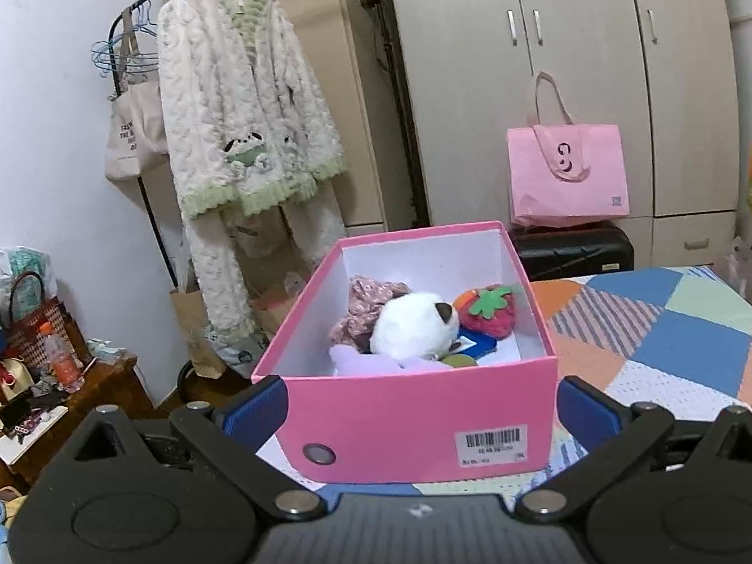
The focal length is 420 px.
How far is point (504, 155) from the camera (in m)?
1.124
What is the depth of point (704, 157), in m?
1.035
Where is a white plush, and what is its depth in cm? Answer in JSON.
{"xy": [414, 327], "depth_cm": 35.4}
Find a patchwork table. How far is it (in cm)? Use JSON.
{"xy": [689, 340], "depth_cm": 38.2}
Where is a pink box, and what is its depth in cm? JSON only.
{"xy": [414, 413], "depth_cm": 25.9}
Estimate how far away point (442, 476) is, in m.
0.287
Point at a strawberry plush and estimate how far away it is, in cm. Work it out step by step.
Pixel: (490, 310)
Endpoints: (481, 288), (491, 336)
Size in pixels = sqrt((491 - 481)**2 + (336 - 288)**2) = 49 px
Real size ~ 5.3 cm
Depth = focal length * real size / size in pixels = 420 * 5.3 / 49 = 45.4 cm
